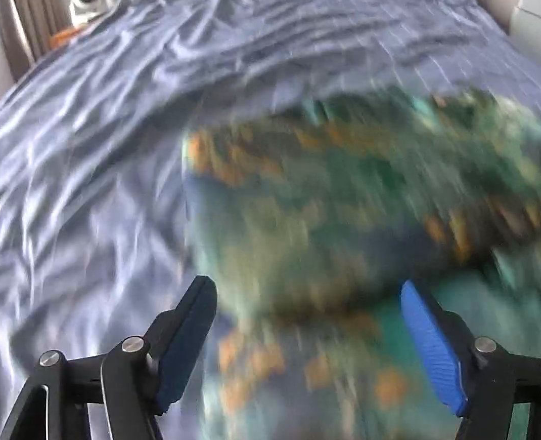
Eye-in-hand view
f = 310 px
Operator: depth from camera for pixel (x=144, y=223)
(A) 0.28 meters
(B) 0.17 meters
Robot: (A) 0.28 meters
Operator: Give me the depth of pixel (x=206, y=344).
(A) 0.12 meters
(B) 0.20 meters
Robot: (B) 0.20 meters
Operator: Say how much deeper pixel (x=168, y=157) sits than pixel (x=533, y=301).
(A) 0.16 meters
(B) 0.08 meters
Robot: (A) 0.16 meters
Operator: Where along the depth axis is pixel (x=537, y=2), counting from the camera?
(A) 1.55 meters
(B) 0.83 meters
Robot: (B) 0.83 meters
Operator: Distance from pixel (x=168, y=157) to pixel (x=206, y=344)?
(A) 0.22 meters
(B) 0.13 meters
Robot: (A) 0.22 meters
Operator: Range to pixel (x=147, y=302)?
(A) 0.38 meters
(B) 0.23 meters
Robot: (B) 0.23 meters
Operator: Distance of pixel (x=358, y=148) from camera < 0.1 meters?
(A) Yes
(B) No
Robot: (B) No
